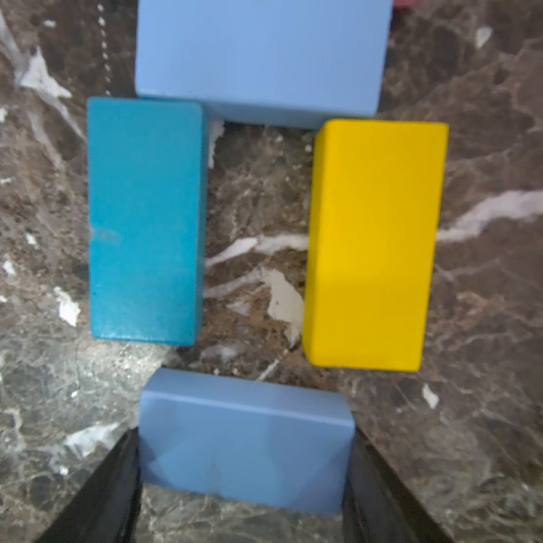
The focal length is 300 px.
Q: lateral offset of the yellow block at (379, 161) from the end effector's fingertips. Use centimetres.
right 3.5 cm
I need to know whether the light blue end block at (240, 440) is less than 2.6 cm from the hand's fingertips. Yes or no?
yes
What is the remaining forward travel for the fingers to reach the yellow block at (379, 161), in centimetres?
1.8 cm
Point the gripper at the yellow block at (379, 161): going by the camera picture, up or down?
up
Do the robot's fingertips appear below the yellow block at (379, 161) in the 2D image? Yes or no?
yes
